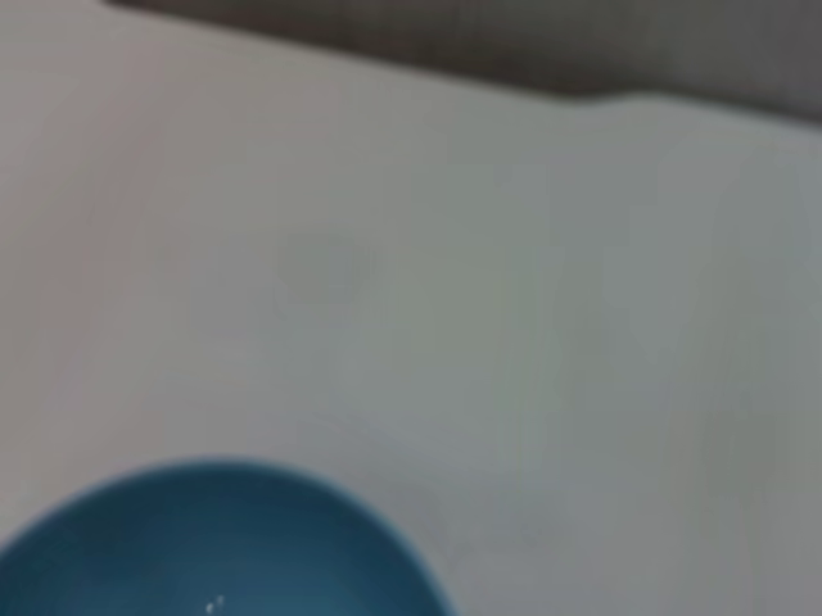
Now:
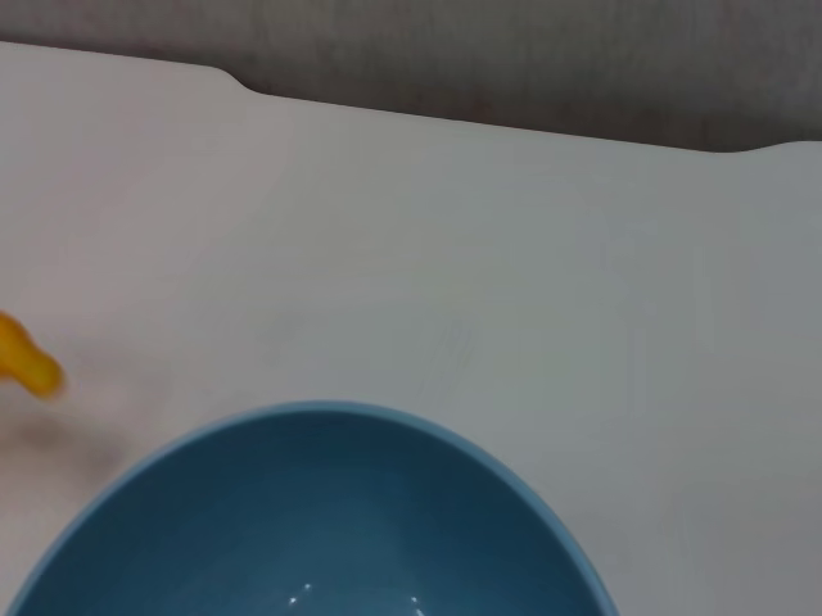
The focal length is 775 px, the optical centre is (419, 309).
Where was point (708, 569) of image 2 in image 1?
[513, 474]
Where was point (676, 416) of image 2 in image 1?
[501, 331]
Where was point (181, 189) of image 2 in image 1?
[9, 75]
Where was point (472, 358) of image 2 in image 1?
[309, 270]
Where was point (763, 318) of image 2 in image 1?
[594, 240]
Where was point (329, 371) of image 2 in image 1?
[158, 278]
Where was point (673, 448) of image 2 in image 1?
[495, 362]
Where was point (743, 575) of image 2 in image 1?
[544, 480]
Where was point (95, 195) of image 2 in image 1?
out of view
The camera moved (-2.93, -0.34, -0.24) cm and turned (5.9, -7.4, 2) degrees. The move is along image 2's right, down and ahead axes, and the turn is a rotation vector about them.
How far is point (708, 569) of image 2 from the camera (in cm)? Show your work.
Same point in image 1: (513, 474)
Lens distortion: small
Corrected for the turn = (513, 474) rotated by (-5.9, 7.4, -2) degrees = (629, 560)
Parallax in x = 629 - 708 = -79 px
Pixels from centre = 629 - 419 = 210 px
Depth = (focal length · move right - pixels from centre · move ahead) / parallax = (775 · (-2.93) - 210 · (-0.24)) / (-79) = (-2270.75 - (-50.4)) / (-79) = -2220.35 / (-79) = 28.1 cm
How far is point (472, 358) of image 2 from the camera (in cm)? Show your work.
Same point in image 1: (309, 270)
Lens distortion: small
Corrected for the turn = (309, 270) rotated by (-5.9, 7.4, -2) degrees = (410, 352)
Parallax in x = 410 - 472 = -62 px
Pixels from centre = 410 - 419 = -9 px
Depth = (focal length · move right - pixels from centre · move ahead) / parallax = (775 · (-2.93) - (-9) · (-0.24)) / (-62) = (-2270.75 - 2.16) / (-62) = -2272.91 / (-62) = 36.7 cm
